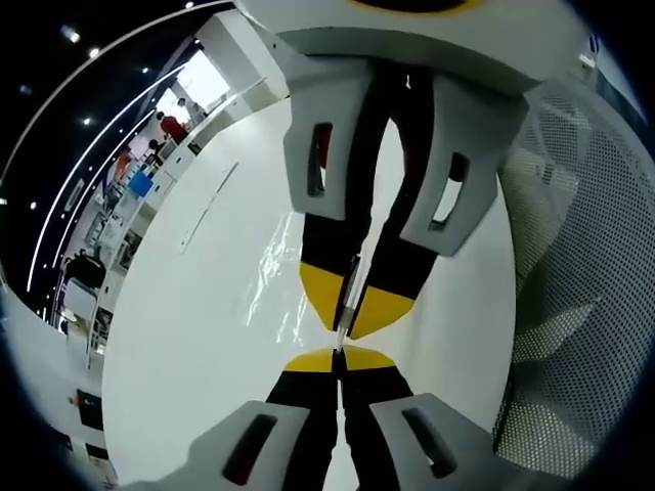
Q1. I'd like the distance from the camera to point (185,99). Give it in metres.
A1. 3.689 m

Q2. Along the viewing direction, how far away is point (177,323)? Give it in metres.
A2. 0.304 m

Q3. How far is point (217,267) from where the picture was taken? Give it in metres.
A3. 0.328 m

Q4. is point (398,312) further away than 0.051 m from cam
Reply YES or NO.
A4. YES

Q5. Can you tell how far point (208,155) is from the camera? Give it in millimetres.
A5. 790 mm

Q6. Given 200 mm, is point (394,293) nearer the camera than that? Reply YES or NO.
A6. YES

